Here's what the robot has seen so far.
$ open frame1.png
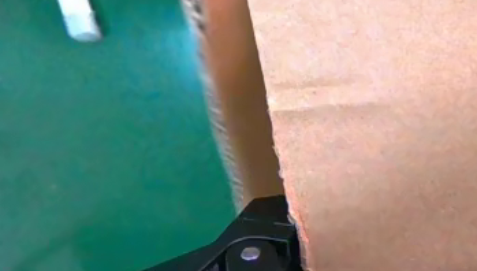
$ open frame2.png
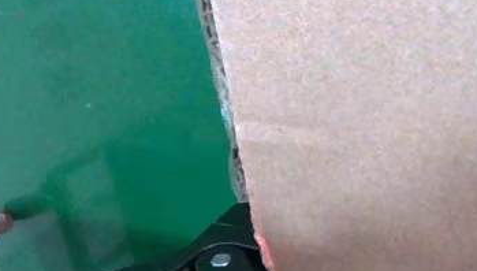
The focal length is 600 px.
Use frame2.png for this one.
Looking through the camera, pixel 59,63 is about 131.8 centimetres away.
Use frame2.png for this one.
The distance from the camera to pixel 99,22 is 118.7 centimetres.
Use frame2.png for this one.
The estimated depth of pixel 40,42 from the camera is 131.8 centimetres.
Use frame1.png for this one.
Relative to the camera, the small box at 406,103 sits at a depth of 11.5 centimetres.
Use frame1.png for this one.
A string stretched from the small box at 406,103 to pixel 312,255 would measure 4.2 centimetres.
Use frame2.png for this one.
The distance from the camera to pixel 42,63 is 134.8 centimetres.
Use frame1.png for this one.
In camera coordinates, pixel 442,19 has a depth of 10.8 centimetres.
